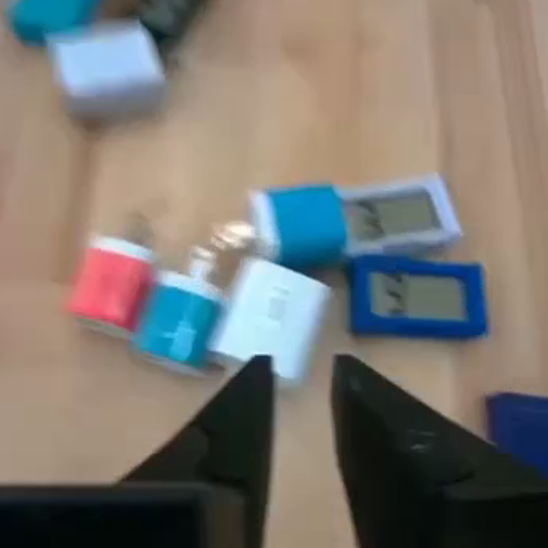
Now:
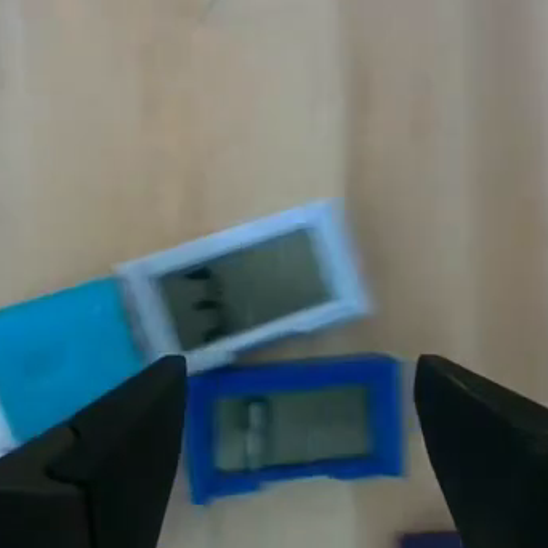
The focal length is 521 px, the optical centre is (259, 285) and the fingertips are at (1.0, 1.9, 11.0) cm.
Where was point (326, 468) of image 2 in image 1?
[439, 322]
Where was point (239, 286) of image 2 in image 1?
[389, 214]
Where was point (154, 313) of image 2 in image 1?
[346, 218]
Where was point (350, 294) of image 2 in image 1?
[451, 225]
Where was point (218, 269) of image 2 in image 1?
[377, 207]
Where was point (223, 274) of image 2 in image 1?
[379, 209]
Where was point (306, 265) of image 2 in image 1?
[426, 209]
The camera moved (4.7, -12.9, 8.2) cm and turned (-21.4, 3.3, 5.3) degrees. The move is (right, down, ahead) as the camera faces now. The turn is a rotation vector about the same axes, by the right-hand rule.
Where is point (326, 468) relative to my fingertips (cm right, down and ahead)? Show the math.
Match in image 1: (439, 322)
Lens distortion: small
Corrected for the turn = (439, 322) rotated by (21.4, -3.3, -5.3) degrees = (407, 107)
Parallax in y = 107 - 468 = -361 px
Pixels from centre = 107 - 285 = -178 px
Depth = (focal length × move down - pixels from centre × move ahead) / parallax = (521 × (-12.9) - (-178) × 8.2) / (-361) = (-6720.9 - (-1459.6)) / (-361) = -5261.3 / (-361) = 14.6 cm
Right of the camera = (x - centre x) × depth / focal length = (326 - 259) × 14.6 / 521 = 1.9 cm
Down from the camera = (y - centre y) × depth / focal length = (468 - 285) × 14.6 / 521 = 5.1 cm
Offset = (right, down, depth) - fingertips = (1.9, 5.1, 14.6) - (1.0, 1.9, 11.0) = (0.9, 3.2, 3.6) cm
Between the fingers? no
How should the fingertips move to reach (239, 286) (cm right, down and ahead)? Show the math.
Match in image 1: (389, 214)
Lens distortion: small
Corrected for the turn = (389, 214) rotated by (21.4, -3.3, -5.3) degrees = (355, -16)
Parallax in y = -16 - 286 = -302 px
Pixels from centre = -16 - 285 = -301 px
Depth = (focal length × move down - pixels from centre × move ahead) / parallax = (521 × (-12.9) - (-301) × 8.2) / (-302) = (-6720.9 - (-2468.2)) / (-302) = -4252.7 / (-302) = 14.1 cm
Right of the camera = (x - centre x) × depth / focal length = (239 - 259) × 14.1 / 521 = -0.5 cm
Down from the camera = (y - centre y) × depth / focal length = (286 - 285) × 14.1 / 521 = 0.0 cm
Offset = (right, down, depth) - fingertips = (-0.5, 0.0, 14.1) - (1.0, 1.9, 11.0) = (-1.5, -1.9, 3.1) cm
Between the fingers? no
